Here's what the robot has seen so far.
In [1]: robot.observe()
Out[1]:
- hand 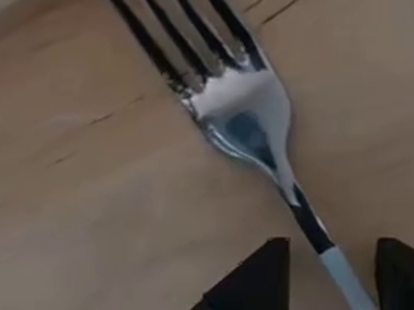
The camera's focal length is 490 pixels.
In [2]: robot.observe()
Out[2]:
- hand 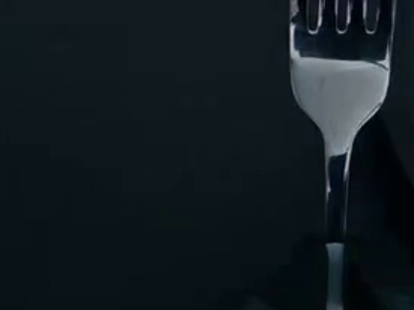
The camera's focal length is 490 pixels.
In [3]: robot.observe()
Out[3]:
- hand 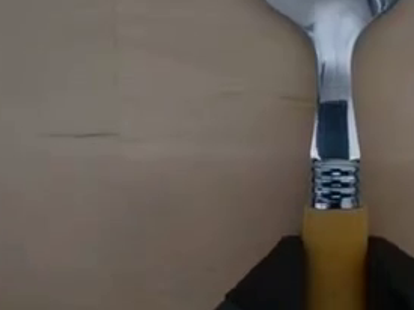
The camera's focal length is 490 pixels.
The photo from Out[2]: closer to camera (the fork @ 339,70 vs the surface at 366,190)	The fork @ 339,70
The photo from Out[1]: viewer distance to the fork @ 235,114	106 millimeters
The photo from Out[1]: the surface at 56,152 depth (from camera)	119 millimeters
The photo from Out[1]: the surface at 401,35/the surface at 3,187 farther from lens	The surface at 3,187
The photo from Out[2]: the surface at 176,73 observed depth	205 millimeters
